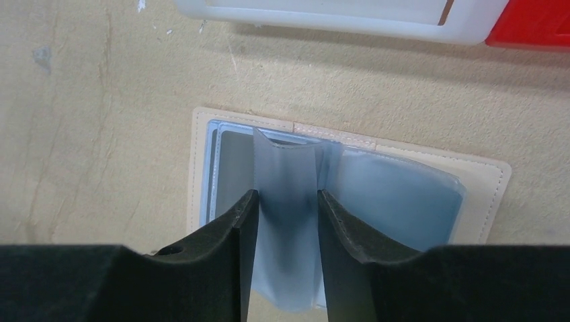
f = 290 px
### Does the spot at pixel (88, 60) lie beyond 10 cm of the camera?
yes

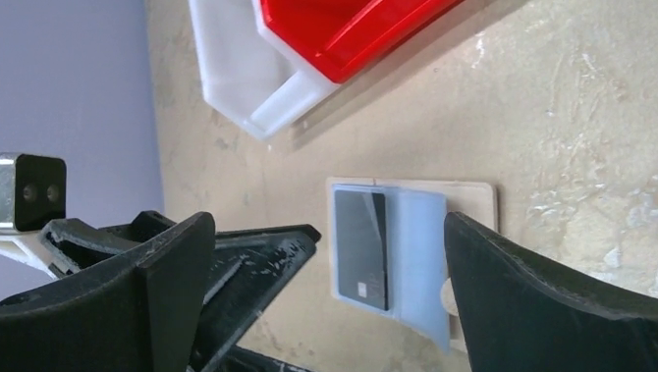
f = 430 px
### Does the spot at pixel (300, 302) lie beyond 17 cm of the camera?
yes

